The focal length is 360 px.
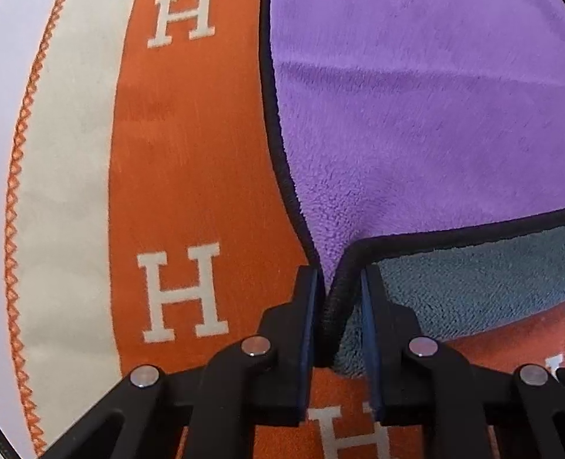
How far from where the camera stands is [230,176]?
18.7cm

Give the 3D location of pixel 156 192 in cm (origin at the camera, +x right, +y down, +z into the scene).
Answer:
(-6.8, -1.8, 18.5)

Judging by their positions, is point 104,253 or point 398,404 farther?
point 104,253

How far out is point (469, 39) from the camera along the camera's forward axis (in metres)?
0.200

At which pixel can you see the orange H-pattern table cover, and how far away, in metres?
[193,118], 0.192 metres

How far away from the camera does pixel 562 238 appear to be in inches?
5.23

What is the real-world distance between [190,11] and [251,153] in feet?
0.374

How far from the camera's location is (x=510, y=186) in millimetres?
185

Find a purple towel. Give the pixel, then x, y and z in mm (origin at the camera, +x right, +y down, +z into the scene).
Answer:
[428,71], at (89, -97, 195)

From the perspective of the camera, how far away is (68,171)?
0.611ft

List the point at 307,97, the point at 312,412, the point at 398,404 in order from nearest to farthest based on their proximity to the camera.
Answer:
the point at 398,404 < the point at 312,412 < the point at 307,97

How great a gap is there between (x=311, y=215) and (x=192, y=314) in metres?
0.078

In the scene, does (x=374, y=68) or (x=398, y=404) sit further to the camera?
(x=374, y=68)

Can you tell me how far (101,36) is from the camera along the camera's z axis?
0.201 meters

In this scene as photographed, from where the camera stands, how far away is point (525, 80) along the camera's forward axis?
0.197 metres

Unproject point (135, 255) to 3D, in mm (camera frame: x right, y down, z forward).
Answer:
(-78, 15, 180)

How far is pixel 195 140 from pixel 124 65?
0.077 m

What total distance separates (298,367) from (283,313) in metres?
0.021

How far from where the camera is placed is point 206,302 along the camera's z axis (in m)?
0.177
